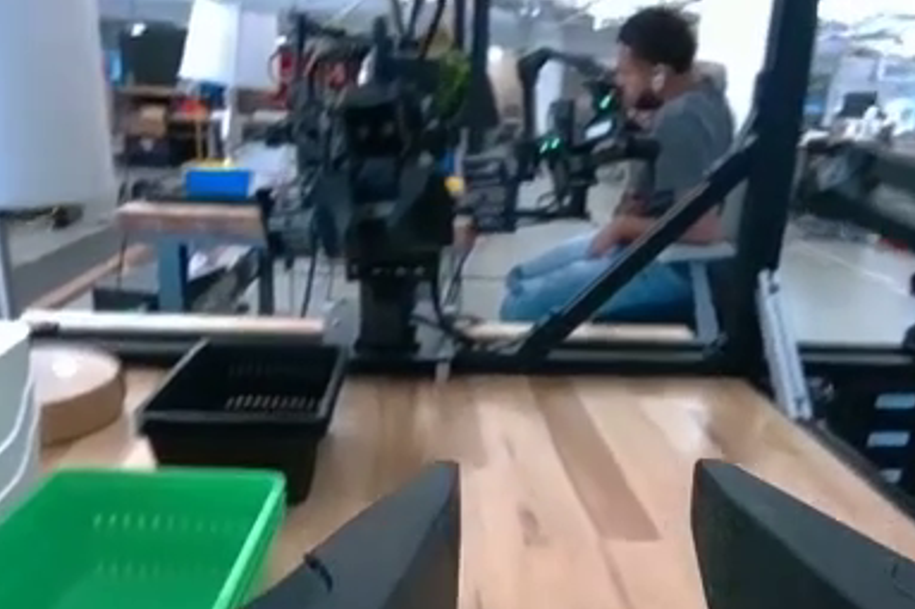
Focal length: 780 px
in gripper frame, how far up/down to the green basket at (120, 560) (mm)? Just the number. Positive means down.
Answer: 175
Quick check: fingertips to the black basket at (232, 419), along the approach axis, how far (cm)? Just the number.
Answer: 34.1
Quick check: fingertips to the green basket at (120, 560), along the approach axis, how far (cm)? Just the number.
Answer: 24.2
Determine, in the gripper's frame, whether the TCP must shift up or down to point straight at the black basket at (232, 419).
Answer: down
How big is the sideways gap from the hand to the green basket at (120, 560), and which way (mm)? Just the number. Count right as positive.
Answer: -216
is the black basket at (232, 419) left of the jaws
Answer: yes
